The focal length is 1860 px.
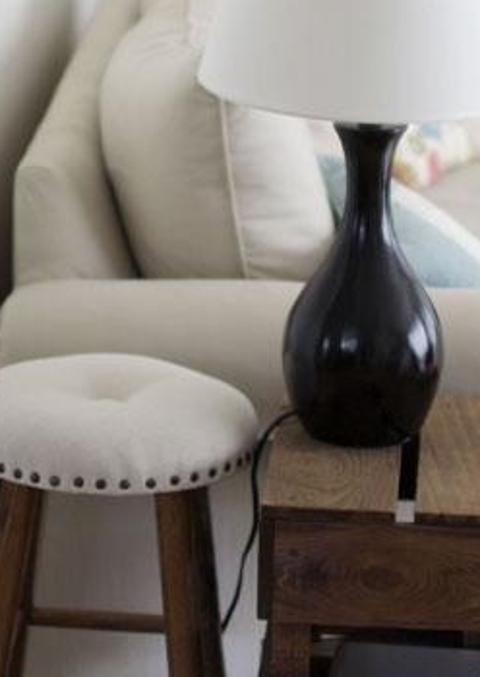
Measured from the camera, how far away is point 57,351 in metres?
2.27

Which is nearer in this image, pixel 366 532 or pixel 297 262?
pixel 366 532

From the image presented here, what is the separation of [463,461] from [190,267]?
58cm

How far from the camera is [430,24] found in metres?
1.84

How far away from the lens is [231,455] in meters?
2.02

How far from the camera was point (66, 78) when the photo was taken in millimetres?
2926

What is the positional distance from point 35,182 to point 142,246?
188 millimetres

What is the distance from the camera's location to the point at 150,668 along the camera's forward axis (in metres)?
2.40

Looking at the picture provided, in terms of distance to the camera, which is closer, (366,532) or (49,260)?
(366,532)

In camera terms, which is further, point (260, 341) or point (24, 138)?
point (24, 138)

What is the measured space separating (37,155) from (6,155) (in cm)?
31

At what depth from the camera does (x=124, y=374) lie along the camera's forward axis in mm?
2137

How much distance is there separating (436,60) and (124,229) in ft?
2.74

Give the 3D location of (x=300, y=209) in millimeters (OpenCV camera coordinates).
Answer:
(80, -168, 2429)

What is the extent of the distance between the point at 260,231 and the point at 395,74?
23.4 inches

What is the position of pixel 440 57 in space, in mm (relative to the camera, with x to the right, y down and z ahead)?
(199, -280, 1842)

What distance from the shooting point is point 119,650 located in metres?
2.40

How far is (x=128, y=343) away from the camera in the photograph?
7.45 feet

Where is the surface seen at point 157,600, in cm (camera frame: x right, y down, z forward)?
(-10, 33, 238)

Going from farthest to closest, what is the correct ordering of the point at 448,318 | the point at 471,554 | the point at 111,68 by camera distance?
1. the point at 111,68
2. the point at 448,318
3. the point at 471,554

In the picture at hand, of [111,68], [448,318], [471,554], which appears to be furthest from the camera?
[111,68]

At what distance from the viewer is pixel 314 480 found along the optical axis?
1.93 meters

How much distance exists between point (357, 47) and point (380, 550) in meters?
0.50
